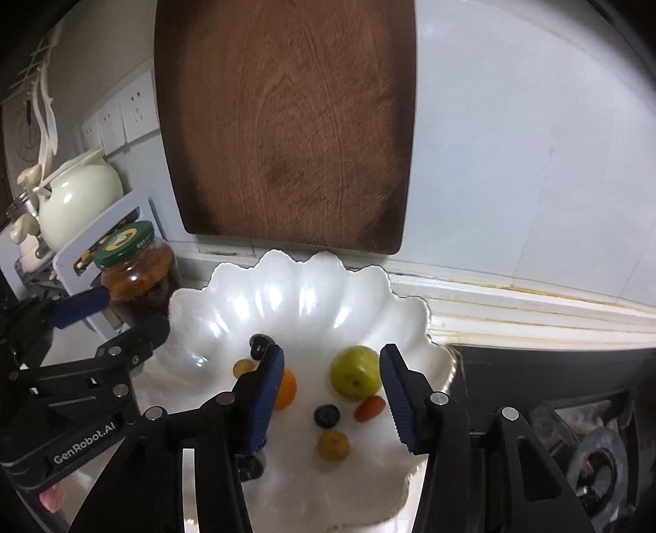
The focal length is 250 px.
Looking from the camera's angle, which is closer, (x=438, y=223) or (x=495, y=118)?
(x=495, y=118)

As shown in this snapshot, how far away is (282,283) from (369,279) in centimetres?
10.0

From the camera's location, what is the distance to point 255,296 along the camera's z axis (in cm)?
28.3

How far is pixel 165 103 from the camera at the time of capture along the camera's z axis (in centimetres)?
17.8

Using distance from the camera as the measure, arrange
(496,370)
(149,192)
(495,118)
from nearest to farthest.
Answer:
(495,118) → (496,370) → (149,192)

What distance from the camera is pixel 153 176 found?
277 millimetres

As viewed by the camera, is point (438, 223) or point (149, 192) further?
point (149, 192)

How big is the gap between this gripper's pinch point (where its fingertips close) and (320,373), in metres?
0.12

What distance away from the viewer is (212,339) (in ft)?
0.84

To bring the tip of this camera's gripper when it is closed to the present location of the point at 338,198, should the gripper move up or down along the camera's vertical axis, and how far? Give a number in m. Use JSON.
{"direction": "up", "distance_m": 0.110}

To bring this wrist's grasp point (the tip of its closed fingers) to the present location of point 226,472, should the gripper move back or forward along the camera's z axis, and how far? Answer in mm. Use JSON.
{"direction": "back", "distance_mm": 84}

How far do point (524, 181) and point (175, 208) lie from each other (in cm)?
43.7

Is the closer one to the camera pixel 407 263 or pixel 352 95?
pixel 352 95

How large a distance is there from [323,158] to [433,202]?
11.5cm

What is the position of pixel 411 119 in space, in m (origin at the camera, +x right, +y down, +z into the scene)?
(0.061, -0.122, 0.156)

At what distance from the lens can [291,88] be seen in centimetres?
16.0

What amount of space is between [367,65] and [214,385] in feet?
1.04

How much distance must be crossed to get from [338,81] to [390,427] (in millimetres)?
281

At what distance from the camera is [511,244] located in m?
0.23

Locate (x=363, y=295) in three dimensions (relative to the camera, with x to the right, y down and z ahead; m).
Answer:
(0.035, 0.014, 0.270)

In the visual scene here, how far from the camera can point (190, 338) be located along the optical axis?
0.24 metres

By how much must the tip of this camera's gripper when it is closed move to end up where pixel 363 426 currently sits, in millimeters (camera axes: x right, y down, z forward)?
(27, 88, 63)

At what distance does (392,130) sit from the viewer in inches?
6.52

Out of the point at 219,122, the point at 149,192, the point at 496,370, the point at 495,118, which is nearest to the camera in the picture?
the point at 495,118

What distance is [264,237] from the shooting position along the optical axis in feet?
0.87

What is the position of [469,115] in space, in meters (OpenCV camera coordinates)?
(0.121, -0.146, 0.161)

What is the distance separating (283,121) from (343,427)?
0.27 meters
